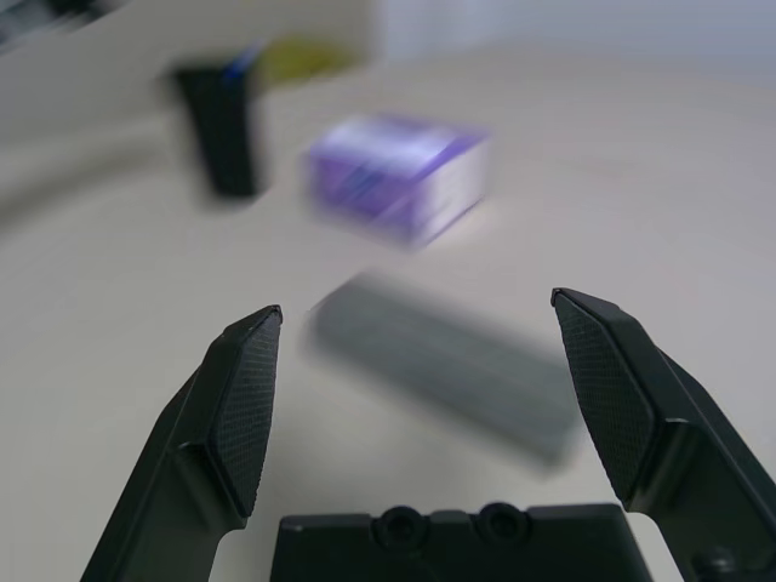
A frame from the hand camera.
The length of the purple tissue box is about 155 mm.
